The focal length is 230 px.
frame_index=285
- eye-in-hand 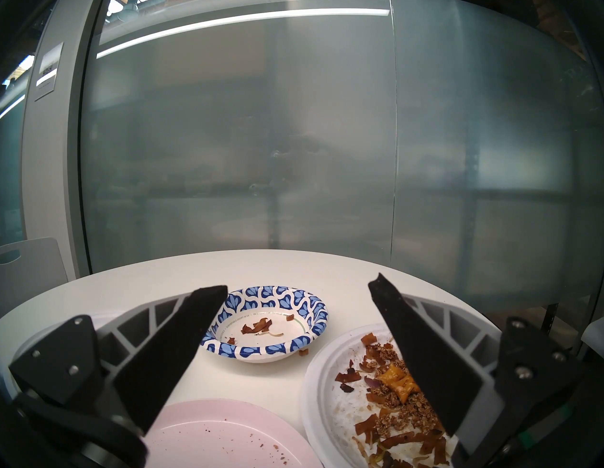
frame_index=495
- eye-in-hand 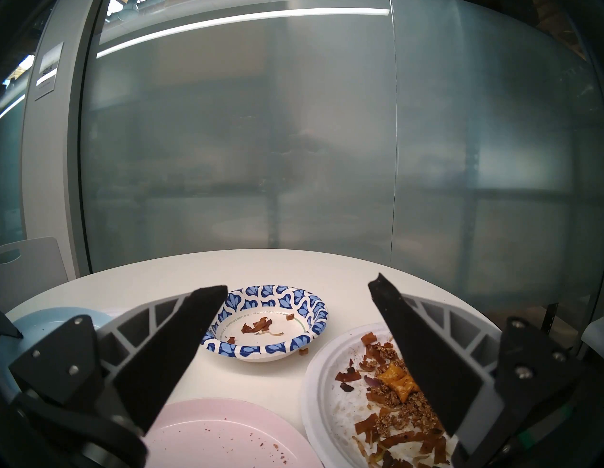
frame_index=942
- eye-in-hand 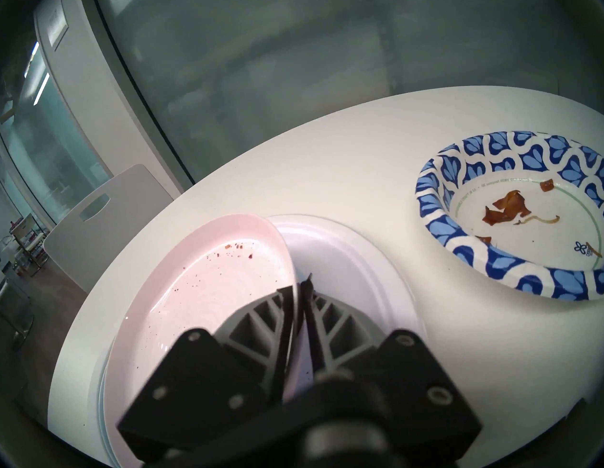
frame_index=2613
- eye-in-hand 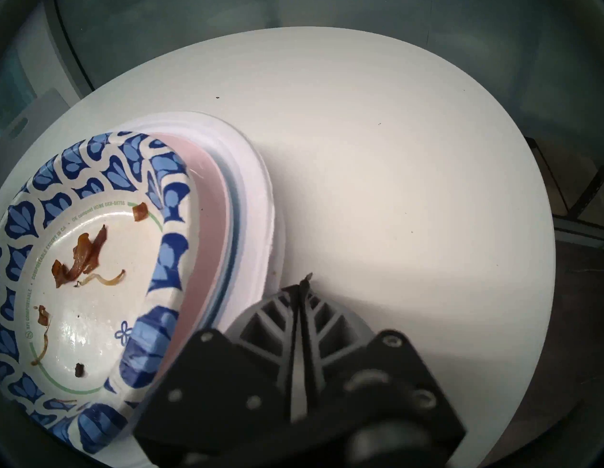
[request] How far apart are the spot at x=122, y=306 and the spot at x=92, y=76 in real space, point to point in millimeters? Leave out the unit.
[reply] 1291
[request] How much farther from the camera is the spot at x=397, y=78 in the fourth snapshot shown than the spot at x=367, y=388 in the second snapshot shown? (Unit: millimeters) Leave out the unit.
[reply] 36
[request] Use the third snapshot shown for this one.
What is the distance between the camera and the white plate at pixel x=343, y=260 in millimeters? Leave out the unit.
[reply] 176
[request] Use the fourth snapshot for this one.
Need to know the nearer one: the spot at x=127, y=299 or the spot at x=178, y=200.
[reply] spot at x=178, y=200
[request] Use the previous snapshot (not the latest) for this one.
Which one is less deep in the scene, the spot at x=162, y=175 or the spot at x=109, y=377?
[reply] spot at x=109, y=377
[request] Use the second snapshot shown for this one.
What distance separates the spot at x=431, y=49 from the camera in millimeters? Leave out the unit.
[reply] 688
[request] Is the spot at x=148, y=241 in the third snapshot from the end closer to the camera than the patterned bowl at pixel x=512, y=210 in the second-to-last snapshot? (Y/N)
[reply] N
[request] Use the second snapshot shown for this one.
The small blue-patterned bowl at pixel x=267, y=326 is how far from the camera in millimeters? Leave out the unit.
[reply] 353
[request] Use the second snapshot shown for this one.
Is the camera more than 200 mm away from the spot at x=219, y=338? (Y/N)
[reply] Y
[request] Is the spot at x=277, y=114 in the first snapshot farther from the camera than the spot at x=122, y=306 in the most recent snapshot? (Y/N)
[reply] Y
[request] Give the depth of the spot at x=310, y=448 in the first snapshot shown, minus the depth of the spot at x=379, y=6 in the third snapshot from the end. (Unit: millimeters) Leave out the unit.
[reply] -514
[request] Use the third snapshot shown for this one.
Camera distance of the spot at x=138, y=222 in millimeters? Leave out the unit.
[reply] 782
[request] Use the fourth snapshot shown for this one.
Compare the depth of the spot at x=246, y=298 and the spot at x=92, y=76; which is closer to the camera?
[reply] spot at x=246, y=298
